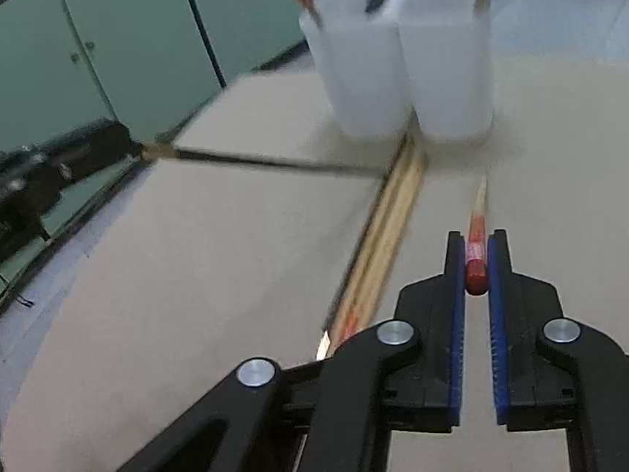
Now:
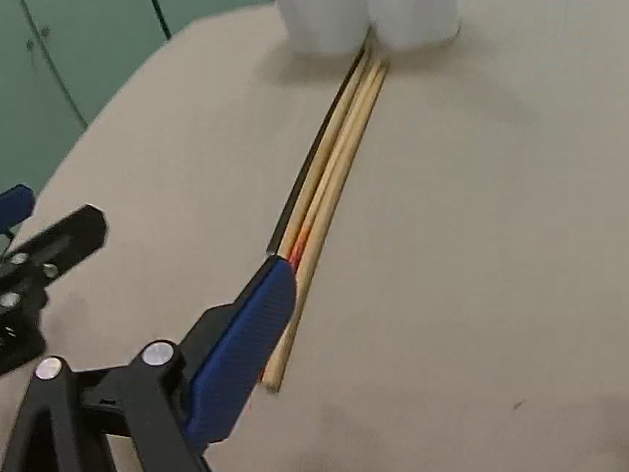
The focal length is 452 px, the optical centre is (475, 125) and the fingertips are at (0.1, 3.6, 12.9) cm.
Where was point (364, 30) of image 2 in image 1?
[406, 117]
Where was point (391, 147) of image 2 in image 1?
[427, 243]
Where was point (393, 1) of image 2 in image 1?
[434, 102]
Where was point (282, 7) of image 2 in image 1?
[329, 91]
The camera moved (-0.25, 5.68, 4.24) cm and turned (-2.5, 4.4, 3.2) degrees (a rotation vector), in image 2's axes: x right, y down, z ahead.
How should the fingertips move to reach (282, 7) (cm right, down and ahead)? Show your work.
In image 1: (329, 91)
Lens distortion: too large to triangulate
Depth ≈ 31.3 cm
Right of the camera ≈ -14.7 cm
Down from the camera ≈ -9.0 cm
Offset = (right, down, depth) − fingertips = (-14.7, -9.0, 31.3) − (0.1, 3.6, 12.9) = (-14.8, -12.6, 18.4) cm
Between the fingers? no
